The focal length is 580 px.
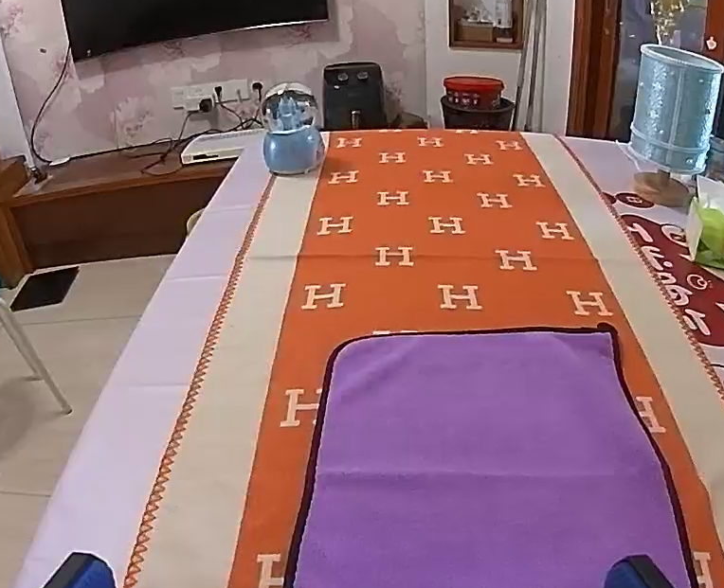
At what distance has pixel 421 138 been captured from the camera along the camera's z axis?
3.613ft

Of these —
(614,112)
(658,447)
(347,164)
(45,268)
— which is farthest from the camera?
(45,268)

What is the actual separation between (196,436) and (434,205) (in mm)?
502

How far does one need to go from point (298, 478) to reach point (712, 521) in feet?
1.107

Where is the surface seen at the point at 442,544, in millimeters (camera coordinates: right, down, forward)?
(57, 174, 378)

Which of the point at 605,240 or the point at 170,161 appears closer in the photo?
the point at 605,240

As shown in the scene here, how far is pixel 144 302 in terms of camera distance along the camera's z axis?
2.049 meters

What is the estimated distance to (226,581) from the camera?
0.363 m

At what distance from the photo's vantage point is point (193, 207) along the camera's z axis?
2.195 metres

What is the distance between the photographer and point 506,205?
0.835m

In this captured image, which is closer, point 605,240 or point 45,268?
point 605,240

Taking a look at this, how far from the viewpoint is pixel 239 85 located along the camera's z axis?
2.320m

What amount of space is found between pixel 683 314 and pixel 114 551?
0.634 m

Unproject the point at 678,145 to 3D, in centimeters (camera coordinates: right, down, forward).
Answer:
(48.2, -24.8, 79.0)

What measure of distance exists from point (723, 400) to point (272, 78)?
2.195m

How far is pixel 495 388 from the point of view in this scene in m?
0.509

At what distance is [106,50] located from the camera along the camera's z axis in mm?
2157

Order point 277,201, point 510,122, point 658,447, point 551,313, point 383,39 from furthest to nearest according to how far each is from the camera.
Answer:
point 383,39
point 510,122
point 277,201
point 551,313
point 658,447

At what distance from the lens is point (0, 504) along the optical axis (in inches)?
51.58

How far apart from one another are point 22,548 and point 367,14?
217.7 cm

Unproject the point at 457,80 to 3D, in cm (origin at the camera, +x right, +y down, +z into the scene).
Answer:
(33.3, -76.6, 196.3)

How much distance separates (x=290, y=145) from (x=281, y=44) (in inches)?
59.65

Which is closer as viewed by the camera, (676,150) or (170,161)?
(676,150)
